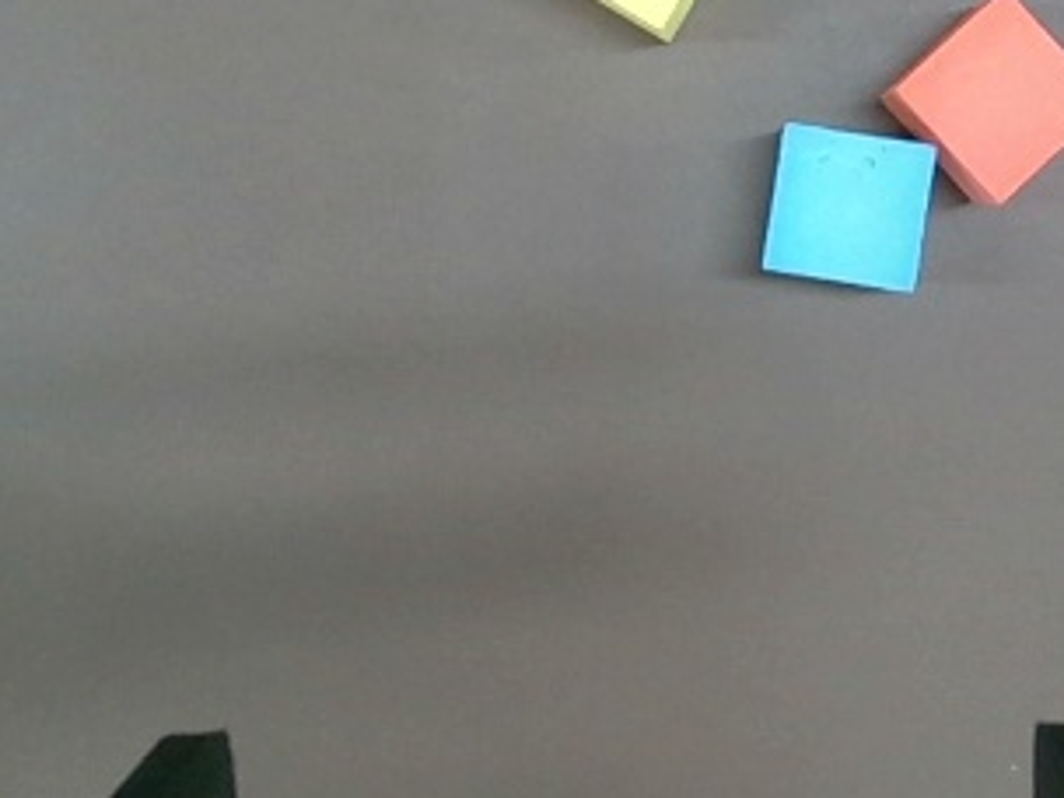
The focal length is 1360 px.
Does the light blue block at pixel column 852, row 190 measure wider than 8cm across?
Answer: No
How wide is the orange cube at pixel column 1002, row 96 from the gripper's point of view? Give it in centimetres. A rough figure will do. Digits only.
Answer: 6
